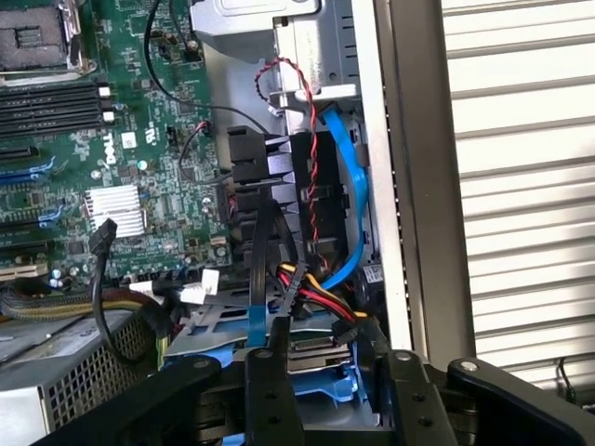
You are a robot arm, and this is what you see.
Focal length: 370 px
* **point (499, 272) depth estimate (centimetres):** 37.3
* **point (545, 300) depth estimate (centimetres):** 37.7
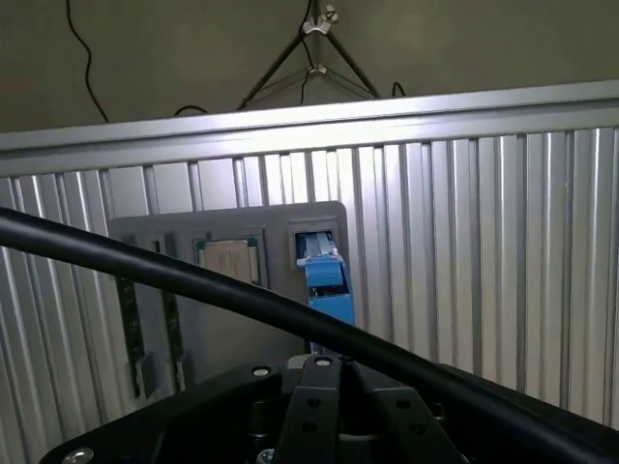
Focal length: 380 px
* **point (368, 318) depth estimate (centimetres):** 34.3
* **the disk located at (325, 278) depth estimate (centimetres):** 16.8
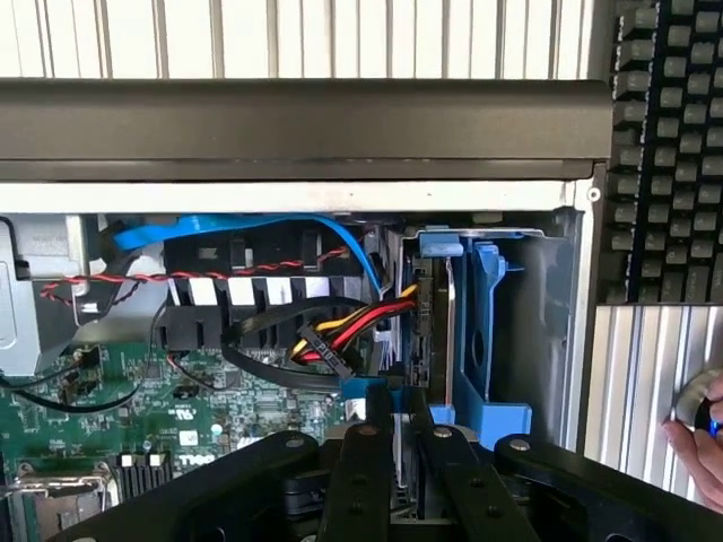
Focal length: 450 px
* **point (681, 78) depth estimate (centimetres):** 29.1
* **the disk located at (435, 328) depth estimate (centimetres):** 18.8
